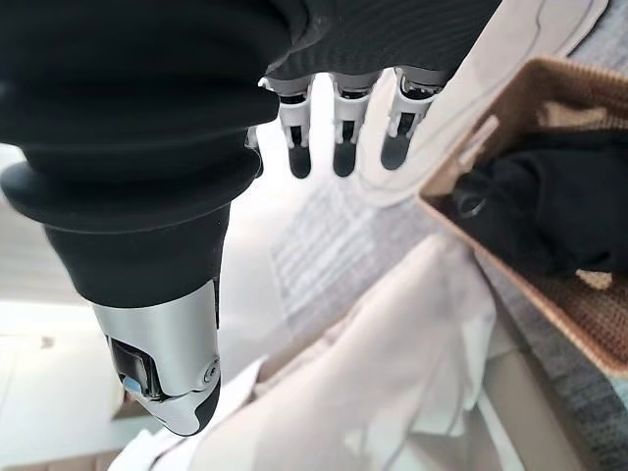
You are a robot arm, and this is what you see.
estimated depth of pixel (x=313, y=292): 1147 mm
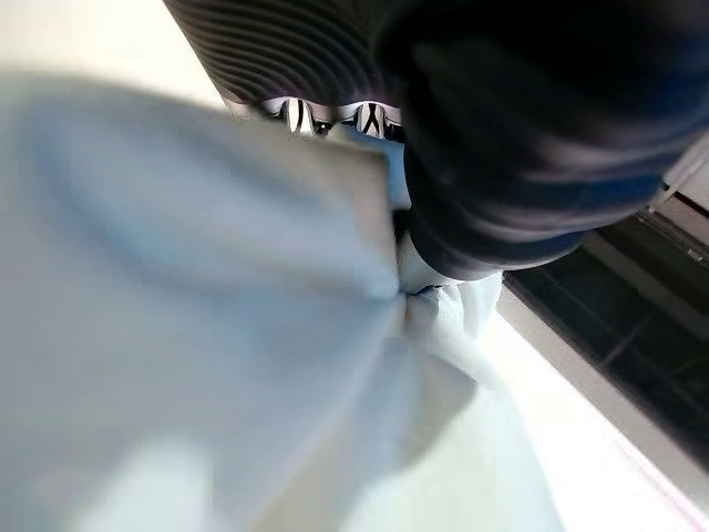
estimated depth of pixel (x=242, y=405): 101 mm
